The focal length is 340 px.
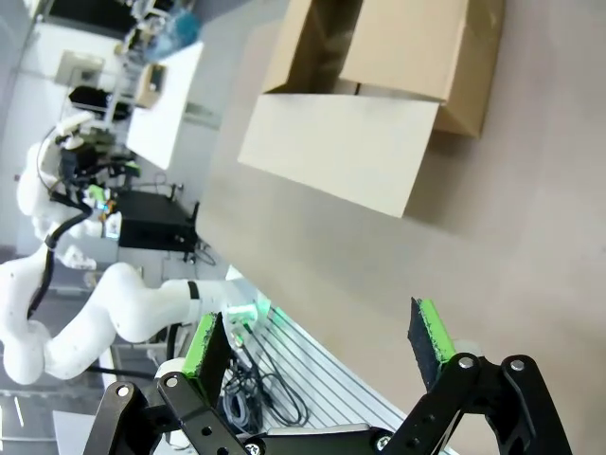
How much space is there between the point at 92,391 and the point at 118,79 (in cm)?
500.4

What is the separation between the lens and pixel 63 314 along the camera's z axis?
4.317 metres

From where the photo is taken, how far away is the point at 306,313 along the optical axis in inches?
22.90

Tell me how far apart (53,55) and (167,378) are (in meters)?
6.740

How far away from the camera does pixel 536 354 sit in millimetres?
299

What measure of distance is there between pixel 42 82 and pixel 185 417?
21.835 feet

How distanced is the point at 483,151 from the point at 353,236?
22.9cm

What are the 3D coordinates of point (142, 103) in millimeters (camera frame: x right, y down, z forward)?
(-943, -766, 1771)

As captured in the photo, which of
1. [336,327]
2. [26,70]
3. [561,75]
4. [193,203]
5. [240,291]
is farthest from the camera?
[26,70]

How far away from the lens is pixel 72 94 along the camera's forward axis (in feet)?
15.434

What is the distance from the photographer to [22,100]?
4108 millimetres

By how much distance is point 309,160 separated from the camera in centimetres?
44.8

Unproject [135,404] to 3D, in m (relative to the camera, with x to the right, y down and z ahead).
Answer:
(-0.054, 0.054, 0.092)

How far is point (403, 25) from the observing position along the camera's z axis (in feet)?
1.114

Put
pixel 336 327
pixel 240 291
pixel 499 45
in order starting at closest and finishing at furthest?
pixel 499 45 < pixel 336 327 < pixel 240 291

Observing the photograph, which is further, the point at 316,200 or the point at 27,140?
the point at 27,140

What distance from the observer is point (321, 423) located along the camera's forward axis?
716 mm

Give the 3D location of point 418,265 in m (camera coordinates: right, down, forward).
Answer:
(0.149, 0.040, 0.429)

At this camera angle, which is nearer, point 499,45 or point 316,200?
point 499,45

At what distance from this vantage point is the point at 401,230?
1.489ft

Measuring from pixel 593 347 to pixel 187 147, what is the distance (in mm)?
3799

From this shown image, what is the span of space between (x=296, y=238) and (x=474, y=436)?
43.1 centimetres
